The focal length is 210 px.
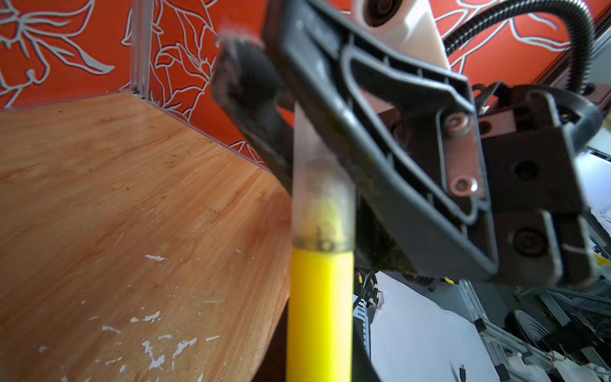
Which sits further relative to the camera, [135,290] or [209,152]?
[209,152]

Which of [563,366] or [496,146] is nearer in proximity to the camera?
[496,146]

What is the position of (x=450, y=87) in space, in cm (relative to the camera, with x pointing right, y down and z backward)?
(5.0, -3.2, -7.7)

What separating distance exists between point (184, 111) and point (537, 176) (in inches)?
34.11

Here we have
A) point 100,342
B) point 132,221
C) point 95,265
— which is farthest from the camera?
point 132,221

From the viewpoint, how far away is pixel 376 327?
0.462m

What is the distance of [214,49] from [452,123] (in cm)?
73.3

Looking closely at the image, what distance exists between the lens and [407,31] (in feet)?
0.345

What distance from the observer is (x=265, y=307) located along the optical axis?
1.263ft

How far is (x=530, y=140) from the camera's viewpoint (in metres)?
0.078

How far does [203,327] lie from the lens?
323 millimetres

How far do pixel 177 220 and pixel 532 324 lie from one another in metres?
1.589

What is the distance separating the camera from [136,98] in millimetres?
636

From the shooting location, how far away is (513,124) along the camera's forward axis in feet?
0.273

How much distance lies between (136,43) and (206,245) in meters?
0.631

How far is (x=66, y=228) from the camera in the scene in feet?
1.089

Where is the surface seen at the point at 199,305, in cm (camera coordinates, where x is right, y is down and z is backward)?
(-17.8, 18.1, -34.0)

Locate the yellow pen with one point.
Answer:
(319, 314)
